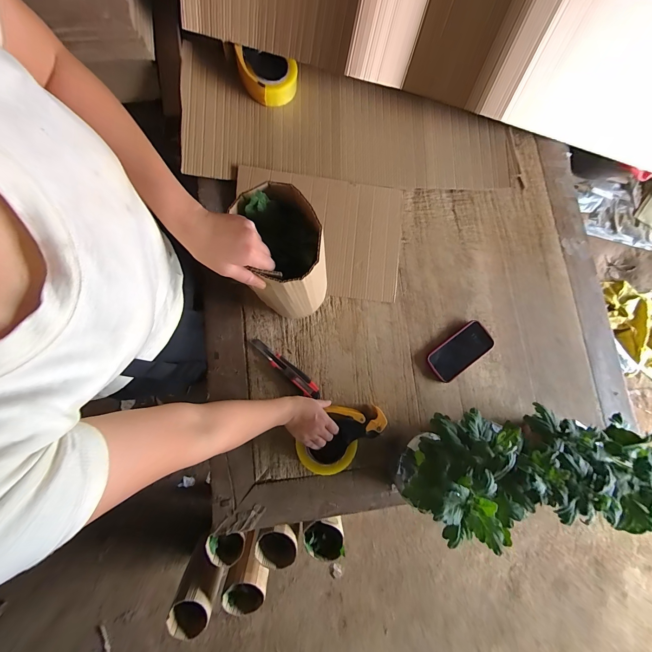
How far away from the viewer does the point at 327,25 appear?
2.072ft

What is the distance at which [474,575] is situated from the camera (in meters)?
1.161

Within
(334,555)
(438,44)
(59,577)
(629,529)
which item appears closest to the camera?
(629,529)

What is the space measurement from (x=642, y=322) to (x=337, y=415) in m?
1.561

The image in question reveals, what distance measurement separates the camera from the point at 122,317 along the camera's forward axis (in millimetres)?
226

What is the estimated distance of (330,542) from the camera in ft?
2.953

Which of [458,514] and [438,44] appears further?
[438,44]

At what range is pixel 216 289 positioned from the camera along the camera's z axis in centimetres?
64.0

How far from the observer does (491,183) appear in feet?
2.456

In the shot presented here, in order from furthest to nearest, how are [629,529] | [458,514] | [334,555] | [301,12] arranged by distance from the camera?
[334,555] > [301,12] > [629,529] > [458,514]

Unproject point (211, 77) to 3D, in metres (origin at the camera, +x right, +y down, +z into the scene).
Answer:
(-0.271, -0.585, 0.698)

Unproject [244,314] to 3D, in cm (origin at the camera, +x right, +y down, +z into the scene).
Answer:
(-18.2, -2.6, 66.0)

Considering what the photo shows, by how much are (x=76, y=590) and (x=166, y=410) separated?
1.286 metres

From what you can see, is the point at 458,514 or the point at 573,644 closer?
the point at 458,514

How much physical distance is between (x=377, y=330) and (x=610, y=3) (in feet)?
2.702

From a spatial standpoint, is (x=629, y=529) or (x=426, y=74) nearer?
(x=629, y=529)

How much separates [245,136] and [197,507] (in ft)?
3.815

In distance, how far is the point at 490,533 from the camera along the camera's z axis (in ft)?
1.206

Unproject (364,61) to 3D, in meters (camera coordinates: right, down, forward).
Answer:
(0.086, -0.586, 0.658)

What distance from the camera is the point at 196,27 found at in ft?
2.085

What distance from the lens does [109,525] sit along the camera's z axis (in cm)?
107.1

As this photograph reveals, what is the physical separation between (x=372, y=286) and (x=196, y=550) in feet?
3.496

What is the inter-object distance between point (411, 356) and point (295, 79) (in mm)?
699
